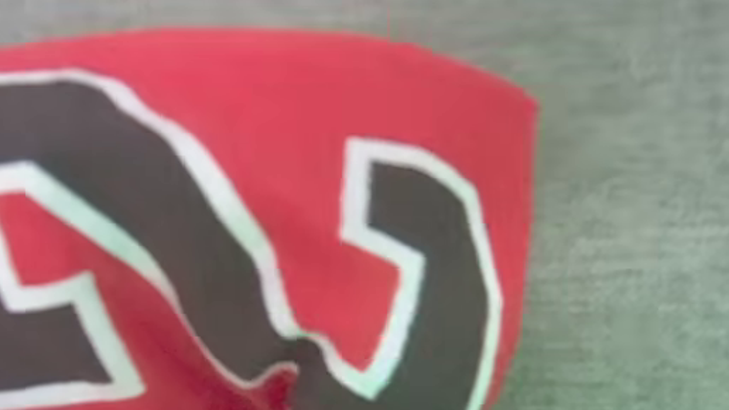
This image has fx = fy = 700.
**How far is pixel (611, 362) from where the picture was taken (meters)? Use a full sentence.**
Seen from the camera, pixel (611, 362) lies at a depth of 0.092 meters.

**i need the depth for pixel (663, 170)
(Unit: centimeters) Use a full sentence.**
Along the camera's viewing axis, pixel (663, 170) is 9.7 centimeters out.

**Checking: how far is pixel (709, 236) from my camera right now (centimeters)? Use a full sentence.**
Pixel (709, 236) has a depth from the camera of 9.4 centimeters.

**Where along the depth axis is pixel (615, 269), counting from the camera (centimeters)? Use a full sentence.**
Seen from the camera, pixel (615, 269) lies at a depth of 9.5 centimeters.

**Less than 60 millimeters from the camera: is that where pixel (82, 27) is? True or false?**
False

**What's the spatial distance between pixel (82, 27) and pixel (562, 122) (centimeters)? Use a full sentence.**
Going straight from pixel (82, 27) to pixel (562, 122) covers 7.7 centimeters.

